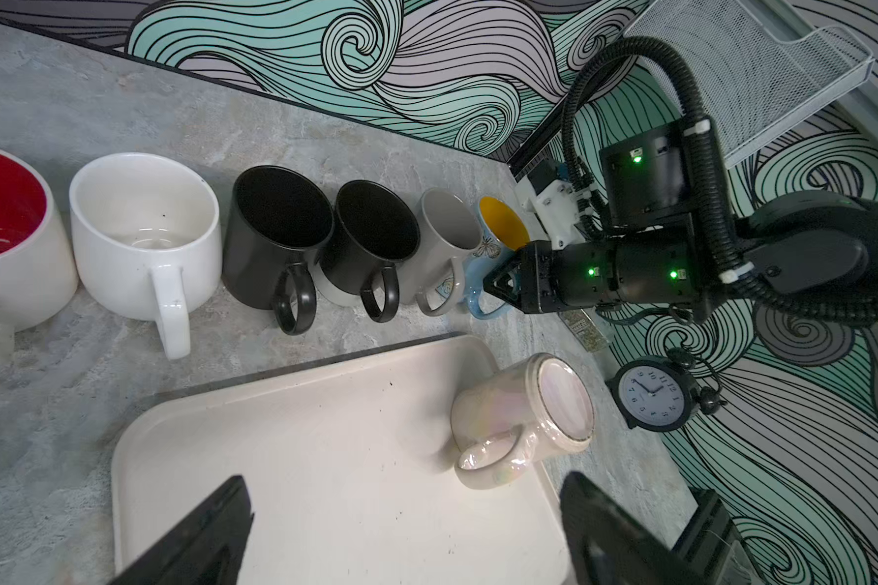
Query: If the beige tray at (337, 440) were picked up and set down at the mug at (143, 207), which way would it have moved across the image: left or right?
Result: left
Query: From the mug, is the beige tray at (337, 440) down or up in the frame?
Result: down
